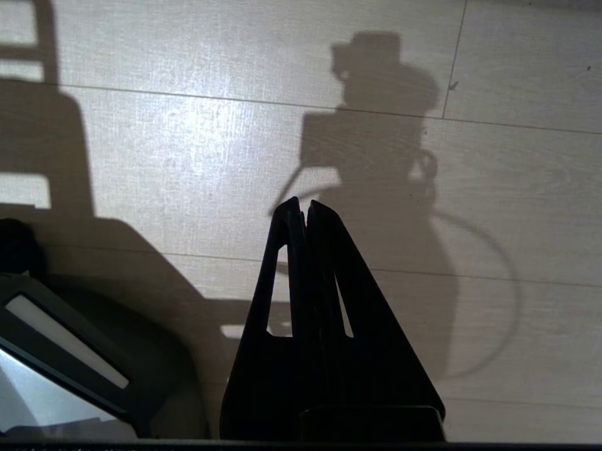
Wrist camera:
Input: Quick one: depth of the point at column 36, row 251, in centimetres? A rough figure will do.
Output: 50 cm
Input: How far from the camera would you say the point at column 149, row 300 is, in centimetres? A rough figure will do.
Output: 54 cm
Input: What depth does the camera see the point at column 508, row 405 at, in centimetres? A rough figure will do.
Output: 63 cm
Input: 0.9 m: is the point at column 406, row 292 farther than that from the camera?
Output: no
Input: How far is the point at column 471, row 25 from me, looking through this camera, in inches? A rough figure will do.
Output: 18 in
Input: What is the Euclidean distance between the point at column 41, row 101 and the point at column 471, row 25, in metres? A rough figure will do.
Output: 0.50 m
